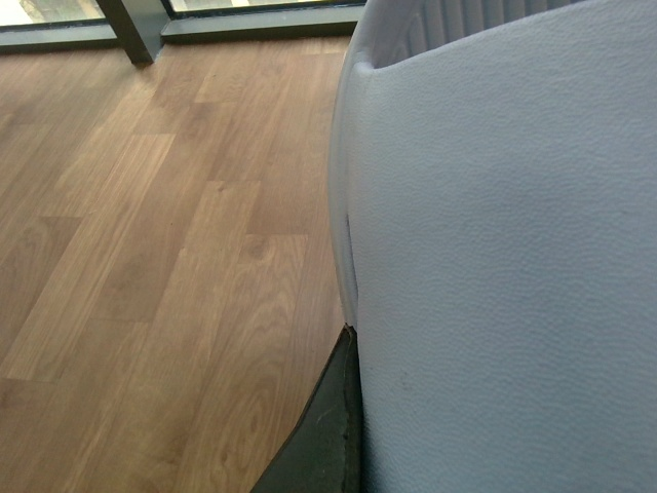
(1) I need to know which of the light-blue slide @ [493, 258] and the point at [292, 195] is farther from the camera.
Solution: the point at [292, 195]
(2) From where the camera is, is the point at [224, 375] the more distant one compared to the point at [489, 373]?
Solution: yes
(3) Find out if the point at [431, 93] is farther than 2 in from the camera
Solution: yes
